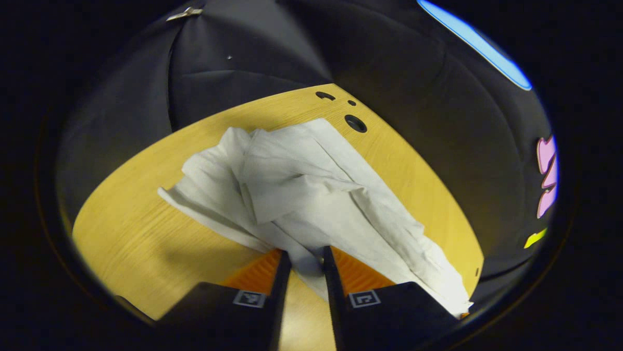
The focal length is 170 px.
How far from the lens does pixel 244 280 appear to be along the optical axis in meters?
0.08

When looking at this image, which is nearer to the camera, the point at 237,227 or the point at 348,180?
the point at 237,227

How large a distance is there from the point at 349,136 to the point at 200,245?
0.972 ft

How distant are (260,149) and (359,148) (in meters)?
0.18

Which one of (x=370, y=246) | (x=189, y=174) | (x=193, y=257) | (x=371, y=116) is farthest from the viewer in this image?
(x=371, y=116)

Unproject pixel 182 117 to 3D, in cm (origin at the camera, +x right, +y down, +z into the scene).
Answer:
(-38.5, -19.9, 35.9)

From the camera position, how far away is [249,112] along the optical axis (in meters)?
0.23

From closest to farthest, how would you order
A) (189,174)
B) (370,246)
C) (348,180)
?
(189,174), (370,246), (348,180)

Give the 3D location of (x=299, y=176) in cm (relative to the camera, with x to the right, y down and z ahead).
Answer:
(-1.3, 0.1, 17.7)

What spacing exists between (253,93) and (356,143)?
35.3 cm

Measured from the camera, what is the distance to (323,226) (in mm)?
166

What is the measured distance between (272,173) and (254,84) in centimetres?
39.7

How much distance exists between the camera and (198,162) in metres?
0.14

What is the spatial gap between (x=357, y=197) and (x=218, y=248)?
16.7 cm

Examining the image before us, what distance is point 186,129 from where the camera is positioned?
172mm

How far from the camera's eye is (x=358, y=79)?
35.3 cm

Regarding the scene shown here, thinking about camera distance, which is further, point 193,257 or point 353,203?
point 353,203

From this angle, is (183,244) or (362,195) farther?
(362,195)

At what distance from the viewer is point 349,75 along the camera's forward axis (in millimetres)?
361

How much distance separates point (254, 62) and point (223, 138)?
36.0 cm

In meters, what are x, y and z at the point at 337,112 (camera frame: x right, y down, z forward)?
(0.056, -0.153, 0.335)

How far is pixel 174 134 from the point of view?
0.16m

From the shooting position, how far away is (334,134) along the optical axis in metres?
0.27
